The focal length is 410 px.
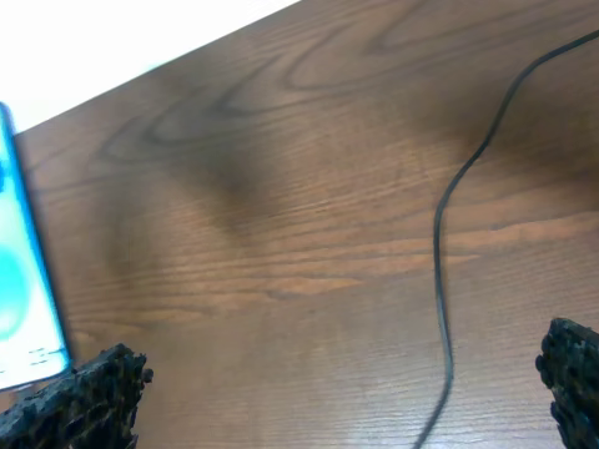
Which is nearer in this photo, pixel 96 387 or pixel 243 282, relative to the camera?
pixel 96 387

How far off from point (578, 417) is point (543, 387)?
26.9cm

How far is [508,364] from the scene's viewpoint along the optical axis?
311 mm

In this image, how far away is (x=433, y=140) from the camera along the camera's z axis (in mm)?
380

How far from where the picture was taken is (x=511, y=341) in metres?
0.314

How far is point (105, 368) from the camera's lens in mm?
86

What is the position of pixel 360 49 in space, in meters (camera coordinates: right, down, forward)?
(0.067, -0.193, 0.440)

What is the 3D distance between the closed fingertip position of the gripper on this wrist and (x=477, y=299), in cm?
27.9

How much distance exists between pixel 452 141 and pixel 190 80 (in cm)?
34.9

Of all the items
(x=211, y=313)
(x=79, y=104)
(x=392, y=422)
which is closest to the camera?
(x=392, y=422)

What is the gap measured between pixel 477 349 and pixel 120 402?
0.304m

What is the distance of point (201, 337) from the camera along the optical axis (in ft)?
1.440

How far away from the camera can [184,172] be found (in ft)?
1.657

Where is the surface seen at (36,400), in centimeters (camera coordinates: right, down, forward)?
(-4.6, 3.1, 7.3)

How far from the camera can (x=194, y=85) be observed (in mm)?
534

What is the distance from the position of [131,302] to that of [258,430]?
217 millimetres

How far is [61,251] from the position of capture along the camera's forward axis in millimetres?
565

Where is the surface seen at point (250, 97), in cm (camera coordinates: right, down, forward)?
(-5.8, -15.2, 48.9)

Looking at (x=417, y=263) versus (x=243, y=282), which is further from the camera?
(x=243, y=282)

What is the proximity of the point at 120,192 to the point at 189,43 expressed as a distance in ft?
0.709

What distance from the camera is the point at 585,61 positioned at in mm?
338

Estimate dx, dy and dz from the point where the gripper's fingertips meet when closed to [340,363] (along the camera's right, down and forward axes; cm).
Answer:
(3.2, 9.3, 27.5)

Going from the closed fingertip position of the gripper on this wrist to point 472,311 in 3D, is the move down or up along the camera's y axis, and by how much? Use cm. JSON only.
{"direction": "down", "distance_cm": 3.9}

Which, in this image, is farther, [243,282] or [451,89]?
[243,282]

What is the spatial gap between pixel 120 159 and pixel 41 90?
15.9cm

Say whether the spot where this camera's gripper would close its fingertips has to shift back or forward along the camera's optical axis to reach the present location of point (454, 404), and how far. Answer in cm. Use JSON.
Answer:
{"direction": "forward", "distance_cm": 22.6}

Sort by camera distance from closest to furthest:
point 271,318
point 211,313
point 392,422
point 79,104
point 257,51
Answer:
point 392,422
point 271,318
point 211,313
point 257,51
point 79,104
